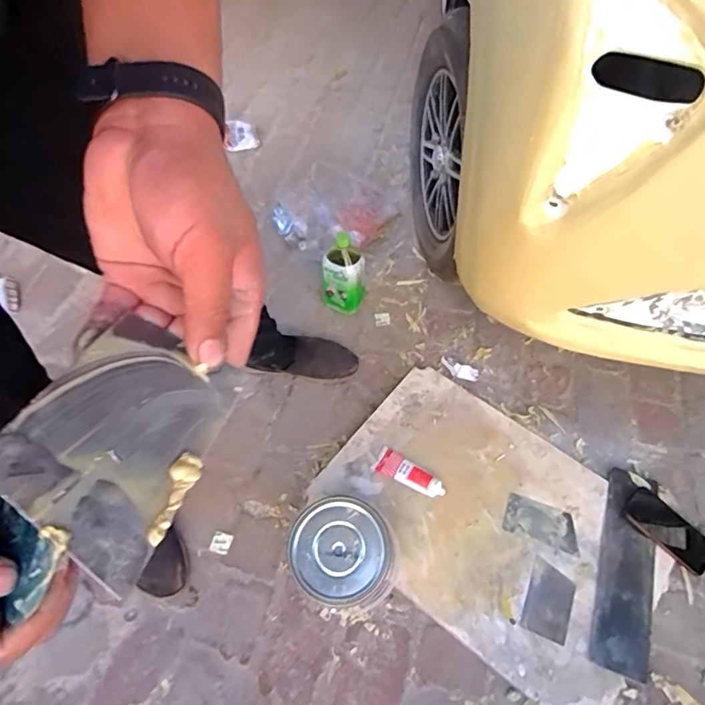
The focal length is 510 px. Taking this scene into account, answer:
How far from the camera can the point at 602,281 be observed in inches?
28.97

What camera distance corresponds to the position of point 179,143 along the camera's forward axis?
24.9 cm

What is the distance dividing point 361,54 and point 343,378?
1488 millimetres

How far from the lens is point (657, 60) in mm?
551

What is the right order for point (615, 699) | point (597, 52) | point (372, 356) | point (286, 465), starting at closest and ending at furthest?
point (597, 52), point (615, 699), point (286, 465), point (372, 356)

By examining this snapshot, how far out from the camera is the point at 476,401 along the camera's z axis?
105.9cm

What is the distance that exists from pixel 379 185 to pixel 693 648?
1249mm

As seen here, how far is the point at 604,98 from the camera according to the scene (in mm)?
598

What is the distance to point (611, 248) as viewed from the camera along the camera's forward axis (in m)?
0.697

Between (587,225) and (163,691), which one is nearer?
(587,225)

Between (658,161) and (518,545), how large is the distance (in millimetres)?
642

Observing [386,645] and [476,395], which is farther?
[476,395]

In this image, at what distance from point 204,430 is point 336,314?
957mm

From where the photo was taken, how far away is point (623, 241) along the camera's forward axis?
2.234ft

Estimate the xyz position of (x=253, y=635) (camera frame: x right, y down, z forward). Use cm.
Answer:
(-16.3, 46.6, 84.4)

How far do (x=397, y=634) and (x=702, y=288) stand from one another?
69.4 centimetres

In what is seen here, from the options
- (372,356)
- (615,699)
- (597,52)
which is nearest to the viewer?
(597,52)

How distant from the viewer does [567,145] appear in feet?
2.090

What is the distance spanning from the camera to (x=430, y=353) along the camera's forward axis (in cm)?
114.9

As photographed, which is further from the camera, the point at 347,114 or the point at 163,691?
the point at 347,114

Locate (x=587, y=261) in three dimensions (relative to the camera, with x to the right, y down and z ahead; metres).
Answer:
(0.331, -0.128, 0.723)

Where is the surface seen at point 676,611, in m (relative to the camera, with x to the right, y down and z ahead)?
(0.547, 0.438, 0.866)

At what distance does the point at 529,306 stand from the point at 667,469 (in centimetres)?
49.3
